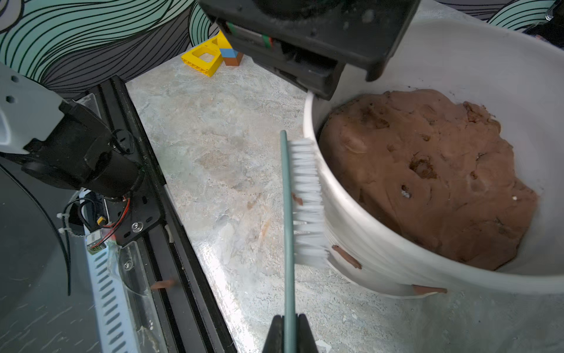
Prompt: From the camera, how far is point <371, 329> in mm? Return JSON.
Response: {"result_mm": 227}

Prompt: How far does point <263, 138> lie from the point of view of this shot in mm? Return JSON.
Response: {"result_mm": 329}

Prompt: Compare the depth of point <460, 211> and point <159, 22>. Which is farther? Return JSON.
Response: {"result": "point <159, 22>"}

Prompt: Which is farther away in this picture, point <411, 112> or point <200, 307>? Return JSON.
Response: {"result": "point <200, 307>"}

Prompt: What is the distance between the camera and point <129, 247> in mm? Return JSON.
Response: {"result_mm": 284}

Prompt: I want to know how far point <159, 22> is from point <263, 138>. I need it in mm. Return JSON.
Response: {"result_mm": 389}

Prompt: I'd like to know the distance between point <200, 307> and point <371, 329>. I need it in mm. Return JSON.
Response: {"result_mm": 212}

Prompt: Not the pixel distance, the real one: how far is point <460, 211> from point <129, 247> in mm? Return JSON.
Response: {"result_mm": 388}

